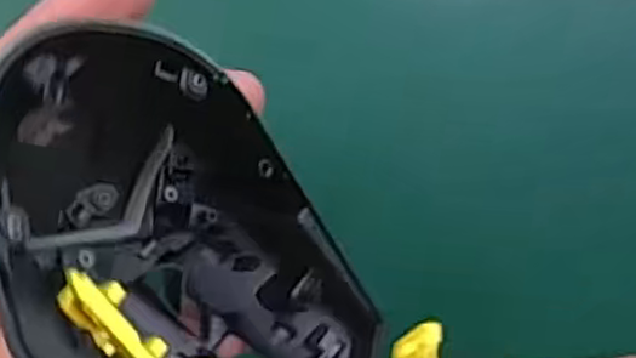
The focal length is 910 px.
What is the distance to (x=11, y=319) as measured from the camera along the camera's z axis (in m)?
0.169

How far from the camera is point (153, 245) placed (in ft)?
0.718

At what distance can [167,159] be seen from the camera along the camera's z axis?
0.726ft

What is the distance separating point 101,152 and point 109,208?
1.4 cm

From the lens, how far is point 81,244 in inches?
8.12

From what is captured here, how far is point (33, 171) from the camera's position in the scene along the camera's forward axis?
0.207m

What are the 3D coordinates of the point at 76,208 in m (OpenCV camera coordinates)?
(-0.058, 0.007, 0.215)

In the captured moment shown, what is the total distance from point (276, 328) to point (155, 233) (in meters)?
0.041

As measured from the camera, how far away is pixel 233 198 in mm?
237

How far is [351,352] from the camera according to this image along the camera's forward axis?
0.774ft

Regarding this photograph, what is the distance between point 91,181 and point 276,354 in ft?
0.215

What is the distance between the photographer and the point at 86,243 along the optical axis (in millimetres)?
207

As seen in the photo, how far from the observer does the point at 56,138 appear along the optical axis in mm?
210

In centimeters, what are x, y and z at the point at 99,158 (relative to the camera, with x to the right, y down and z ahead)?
(-5.4, -0.5, 22.1)

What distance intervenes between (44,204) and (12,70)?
0.042m

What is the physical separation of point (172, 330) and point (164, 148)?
0.045 metres

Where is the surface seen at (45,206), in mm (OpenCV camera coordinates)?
(-64, 6, 209)
